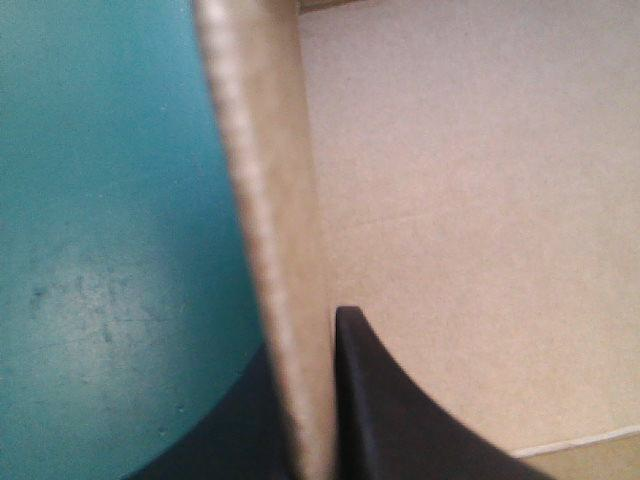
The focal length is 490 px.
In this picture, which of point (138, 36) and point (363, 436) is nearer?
point (363, 436)

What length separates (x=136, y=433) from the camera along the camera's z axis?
218 mm

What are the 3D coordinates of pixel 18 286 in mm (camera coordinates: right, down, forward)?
(-126, 30, 211)

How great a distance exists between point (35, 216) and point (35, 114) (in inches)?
1.66

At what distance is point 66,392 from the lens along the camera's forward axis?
21.6 centimetres

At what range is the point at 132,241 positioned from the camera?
21.0cm

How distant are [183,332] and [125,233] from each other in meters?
0.049

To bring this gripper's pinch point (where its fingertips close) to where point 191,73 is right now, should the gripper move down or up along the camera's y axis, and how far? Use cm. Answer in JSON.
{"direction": "up", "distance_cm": 9.0}

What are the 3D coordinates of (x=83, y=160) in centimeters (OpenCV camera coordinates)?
(-9.7, -2.3, 20.7)

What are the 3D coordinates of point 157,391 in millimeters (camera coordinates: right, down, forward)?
(-69, 76, 216)

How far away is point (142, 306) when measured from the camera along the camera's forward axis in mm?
212

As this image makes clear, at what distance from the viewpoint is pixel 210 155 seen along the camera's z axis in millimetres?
207

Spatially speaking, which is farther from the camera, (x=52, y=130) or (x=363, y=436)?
(x=52, y=130)

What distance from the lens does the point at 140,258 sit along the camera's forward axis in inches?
8.28

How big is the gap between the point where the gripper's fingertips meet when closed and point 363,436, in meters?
0.052

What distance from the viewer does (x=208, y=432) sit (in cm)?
7.0

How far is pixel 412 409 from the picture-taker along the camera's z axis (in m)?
0.074

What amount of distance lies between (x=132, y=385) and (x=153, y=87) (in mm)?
128

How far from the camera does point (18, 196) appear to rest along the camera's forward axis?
20.8 cm

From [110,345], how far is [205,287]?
4.8 centimetres

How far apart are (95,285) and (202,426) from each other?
0.160m

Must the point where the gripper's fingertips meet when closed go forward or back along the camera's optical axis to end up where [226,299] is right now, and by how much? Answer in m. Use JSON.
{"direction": "forward", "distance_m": 0.092}

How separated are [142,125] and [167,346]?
9.5 cm

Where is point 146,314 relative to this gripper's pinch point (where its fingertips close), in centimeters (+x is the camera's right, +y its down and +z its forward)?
(-7.4, 1.1, 9.3)
